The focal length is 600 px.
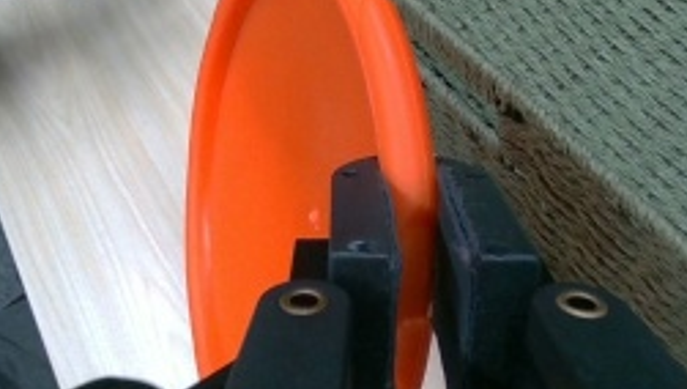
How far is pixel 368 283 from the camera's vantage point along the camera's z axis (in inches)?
2.96

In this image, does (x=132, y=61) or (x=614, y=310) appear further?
(x=132, y=61)

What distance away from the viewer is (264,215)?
22.2 centimetres

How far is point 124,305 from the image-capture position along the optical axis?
351 mm

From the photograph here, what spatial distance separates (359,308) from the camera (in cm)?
7.6

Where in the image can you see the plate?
(283, 146)

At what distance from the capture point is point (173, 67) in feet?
1.381

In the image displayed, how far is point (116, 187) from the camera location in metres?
0.388

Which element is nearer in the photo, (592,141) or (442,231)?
(442,231)

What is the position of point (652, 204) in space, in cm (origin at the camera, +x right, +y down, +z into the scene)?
(15.7, 0.5, 30.0)

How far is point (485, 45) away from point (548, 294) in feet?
1.033

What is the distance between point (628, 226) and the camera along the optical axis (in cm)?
19.5

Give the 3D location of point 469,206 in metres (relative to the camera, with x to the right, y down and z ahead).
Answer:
(0.018, 0.002, 0.086)

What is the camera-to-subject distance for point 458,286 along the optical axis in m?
0.079

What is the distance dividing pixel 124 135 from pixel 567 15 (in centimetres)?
29.9

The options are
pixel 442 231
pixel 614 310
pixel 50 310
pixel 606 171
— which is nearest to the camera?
pixel 614 310

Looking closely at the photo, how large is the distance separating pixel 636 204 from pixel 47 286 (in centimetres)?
33.3

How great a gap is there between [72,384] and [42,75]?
239 mm
